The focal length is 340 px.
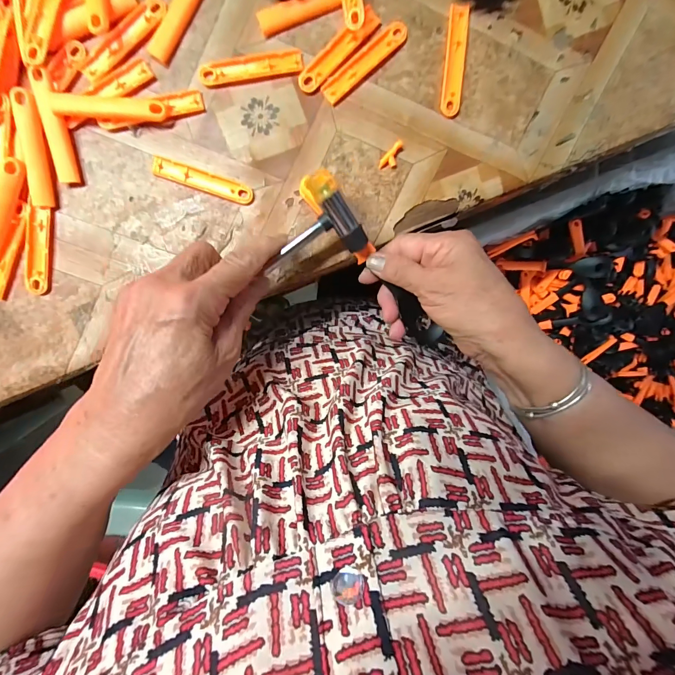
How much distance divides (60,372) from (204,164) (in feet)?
0.659

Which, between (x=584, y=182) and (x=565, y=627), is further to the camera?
(x=584, y=182)

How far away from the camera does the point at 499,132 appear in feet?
0.890

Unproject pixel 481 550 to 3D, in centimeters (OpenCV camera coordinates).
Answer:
(6.1, 9.1, 14.6)

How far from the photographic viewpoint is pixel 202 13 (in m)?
0.248

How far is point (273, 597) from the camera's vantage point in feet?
0.477

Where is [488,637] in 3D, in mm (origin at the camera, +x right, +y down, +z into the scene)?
(54, 108, 123)

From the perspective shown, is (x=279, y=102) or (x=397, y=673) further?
(x=279, y=102)

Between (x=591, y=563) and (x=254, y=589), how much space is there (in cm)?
14.3

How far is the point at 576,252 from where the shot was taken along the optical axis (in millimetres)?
553

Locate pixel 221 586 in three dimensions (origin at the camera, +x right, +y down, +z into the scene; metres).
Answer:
(-0.052, 0.112, 0.154)

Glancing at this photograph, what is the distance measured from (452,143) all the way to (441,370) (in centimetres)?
18.7

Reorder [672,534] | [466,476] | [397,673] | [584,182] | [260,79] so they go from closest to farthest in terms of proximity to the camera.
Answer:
[397,673] → [466,476] → [672,534] → [260,79] → [584,182]

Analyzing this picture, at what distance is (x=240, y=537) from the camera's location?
0.549 ft

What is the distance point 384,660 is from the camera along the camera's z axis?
0.121m

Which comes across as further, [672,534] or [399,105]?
[399,105]

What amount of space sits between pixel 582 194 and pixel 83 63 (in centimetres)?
59.7

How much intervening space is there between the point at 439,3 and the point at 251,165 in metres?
0.184

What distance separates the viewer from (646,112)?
27.6 cm

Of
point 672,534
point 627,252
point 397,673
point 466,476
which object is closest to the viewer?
point 397,673

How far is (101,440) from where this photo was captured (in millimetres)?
184

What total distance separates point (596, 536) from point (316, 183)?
246mm

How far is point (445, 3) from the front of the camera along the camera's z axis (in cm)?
25.5
